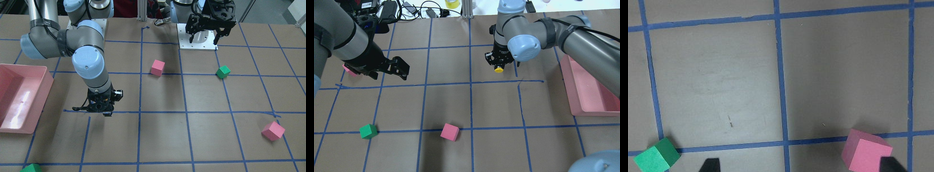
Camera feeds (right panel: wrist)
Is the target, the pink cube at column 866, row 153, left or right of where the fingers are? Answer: Looks like right.
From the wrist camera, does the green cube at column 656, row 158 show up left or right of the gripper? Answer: Left, as far as I can tell.
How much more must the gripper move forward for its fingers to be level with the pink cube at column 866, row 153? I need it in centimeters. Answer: Approx. 27.3 cm.
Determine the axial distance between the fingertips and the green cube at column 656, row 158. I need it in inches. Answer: I'd say 10.8 in.
